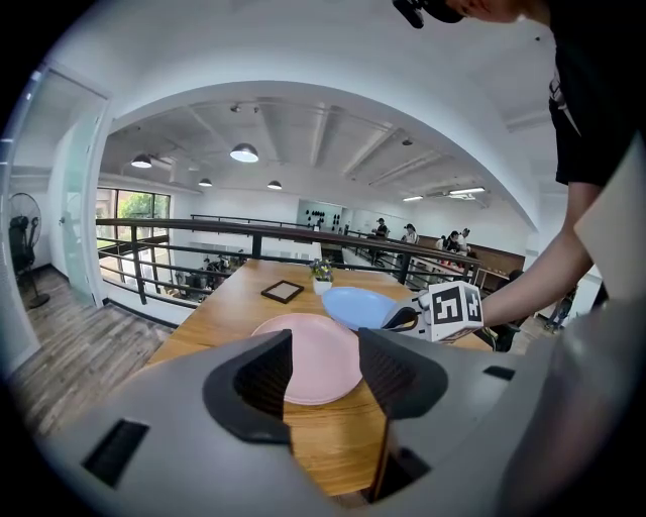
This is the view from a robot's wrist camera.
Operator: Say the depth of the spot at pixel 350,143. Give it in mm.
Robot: 3718
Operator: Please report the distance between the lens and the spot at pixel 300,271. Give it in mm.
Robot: 881
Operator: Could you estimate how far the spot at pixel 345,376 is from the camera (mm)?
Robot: 256
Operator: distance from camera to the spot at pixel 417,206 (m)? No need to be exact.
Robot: 5.63
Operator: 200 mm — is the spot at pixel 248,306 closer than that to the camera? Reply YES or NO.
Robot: NO
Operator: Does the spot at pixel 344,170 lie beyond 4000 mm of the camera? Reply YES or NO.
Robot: YES
